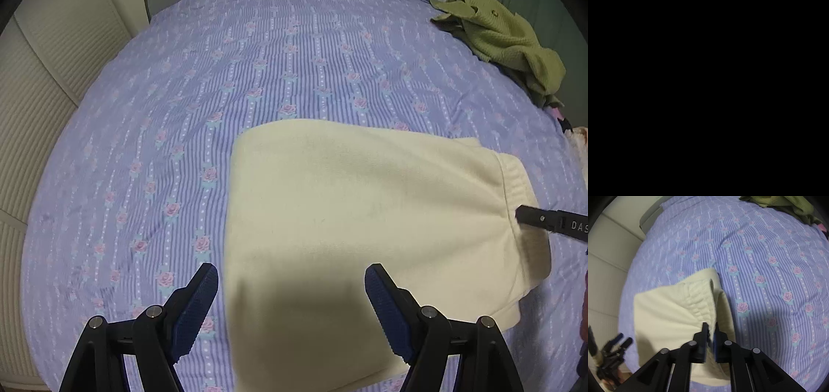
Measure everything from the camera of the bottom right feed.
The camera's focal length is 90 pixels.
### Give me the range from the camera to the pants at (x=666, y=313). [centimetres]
Around 18.3 cm.

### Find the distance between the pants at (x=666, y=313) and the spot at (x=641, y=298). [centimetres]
Around 12.0 cm.

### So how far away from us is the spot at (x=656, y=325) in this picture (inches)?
Around 7.7 in.

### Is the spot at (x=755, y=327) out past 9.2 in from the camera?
No.

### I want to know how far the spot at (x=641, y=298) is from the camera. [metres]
Around 0.220 m.

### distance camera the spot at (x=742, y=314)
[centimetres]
Around 16.1 cm.

